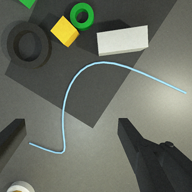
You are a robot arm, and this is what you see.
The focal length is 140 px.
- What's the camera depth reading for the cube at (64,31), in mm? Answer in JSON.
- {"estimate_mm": 318}
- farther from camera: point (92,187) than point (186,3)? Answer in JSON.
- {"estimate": true}
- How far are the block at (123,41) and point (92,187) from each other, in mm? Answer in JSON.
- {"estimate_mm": 420}
